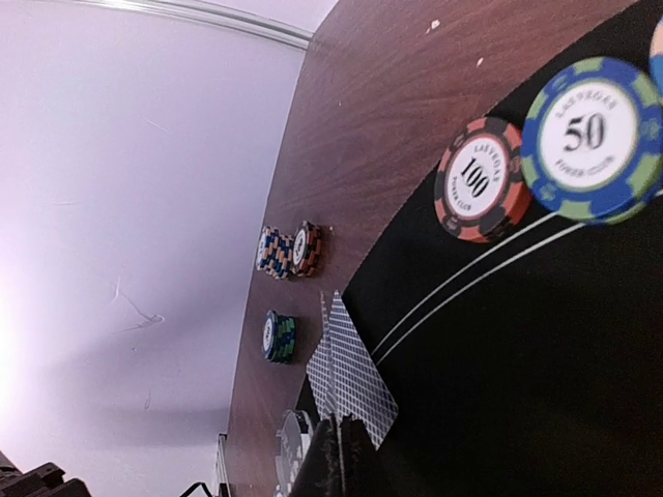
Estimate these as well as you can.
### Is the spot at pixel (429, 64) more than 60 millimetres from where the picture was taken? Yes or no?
yes

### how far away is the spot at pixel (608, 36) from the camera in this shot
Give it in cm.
The spot at pixel (608, 36) sits about 6 centimetres away.

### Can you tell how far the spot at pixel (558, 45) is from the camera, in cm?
Looks like 8 centimetres.

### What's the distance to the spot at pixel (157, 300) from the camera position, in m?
Estimated at 0.51 metres.

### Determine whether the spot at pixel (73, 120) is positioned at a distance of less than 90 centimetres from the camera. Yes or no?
yes

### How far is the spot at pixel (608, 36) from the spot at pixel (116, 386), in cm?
It's about 70 centimetres.

